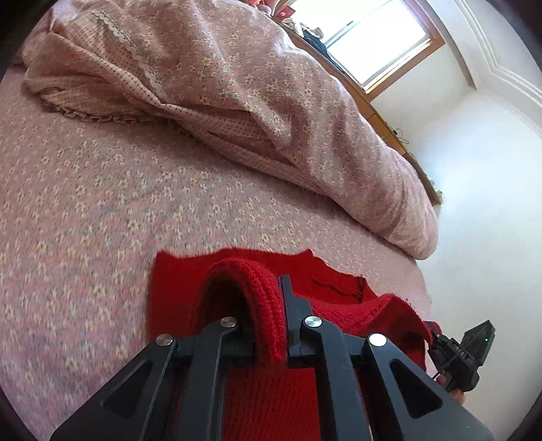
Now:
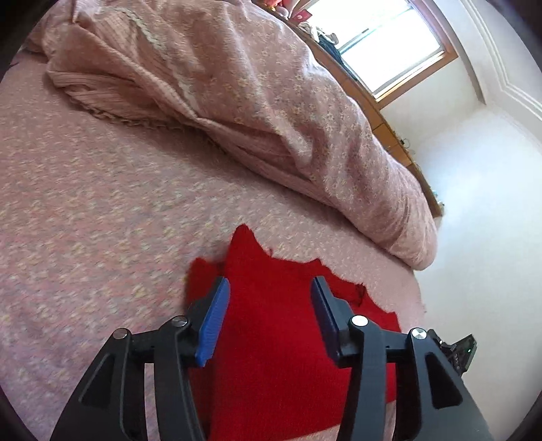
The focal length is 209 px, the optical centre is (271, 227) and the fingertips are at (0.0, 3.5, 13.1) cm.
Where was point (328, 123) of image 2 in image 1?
[307, 98]
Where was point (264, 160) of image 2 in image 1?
[239, 145]
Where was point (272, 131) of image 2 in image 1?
[241, 108]
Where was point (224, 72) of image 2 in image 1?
[188, 55]
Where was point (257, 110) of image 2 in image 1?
[224, 87]
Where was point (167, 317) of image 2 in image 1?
[128, 319]
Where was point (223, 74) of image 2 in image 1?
[187, 57]
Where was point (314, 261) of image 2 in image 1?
[305, 252]
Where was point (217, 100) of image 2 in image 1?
[183, 84]
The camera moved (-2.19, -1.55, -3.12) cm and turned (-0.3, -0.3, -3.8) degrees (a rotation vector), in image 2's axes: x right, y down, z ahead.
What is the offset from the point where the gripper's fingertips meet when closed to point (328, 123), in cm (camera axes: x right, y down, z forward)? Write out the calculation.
In image 1: (307, 98)
Lens distortion: too large to triangulate
Depth ≈ 25.0 cm
Right of the camera ≈ 7.8 cm
Down from the camera ≈ -14.2 cm
From the fingertips = (right, down, depth) - fingertips = (7.8, -14.2, 25.0) - (0.0, 3.5, 13.1) = (7.8, -17.7, 11.9) cm
Between the fingers? no
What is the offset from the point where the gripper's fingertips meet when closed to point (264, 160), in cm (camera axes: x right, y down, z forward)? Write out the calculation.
In image 1: (239, 145)
Lens distortion: too large to triangulate
Depth ≈ 28.9 cm
Right of the camera ≈ -1.1 cm
Down from the camera ≈ -9.7 cm
From the fingertips = (right, down, depth) - fingertips = (-1.1, -9.7, 28.9) - (0.0, 3.5, 13.1) = (-1.1, -13.2, 15.8) cm
Between the fingers? no
